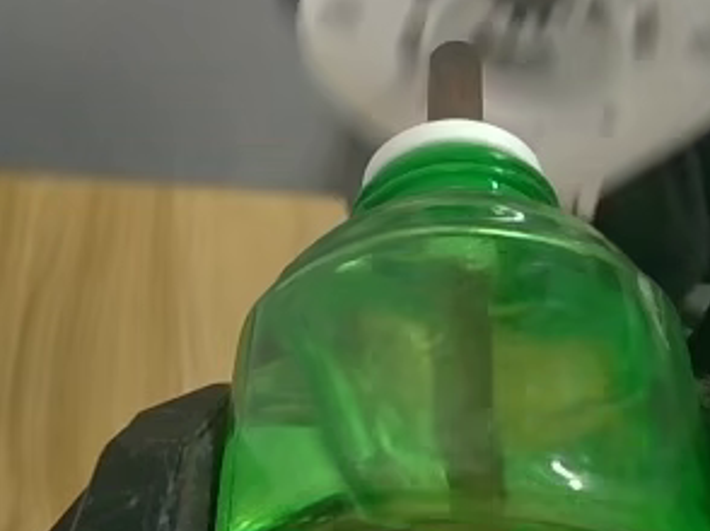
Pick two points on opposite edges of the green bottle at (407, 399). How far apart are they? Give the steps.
True size ≈ 3.9 cm
Edge pixels: (235, 399), (696, 399)
Size in pixels = 696 − 235 = 461 px
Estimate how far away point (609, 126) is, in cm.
12.7
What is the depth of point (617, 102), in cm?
12.4
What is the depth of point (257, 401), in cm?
7.9
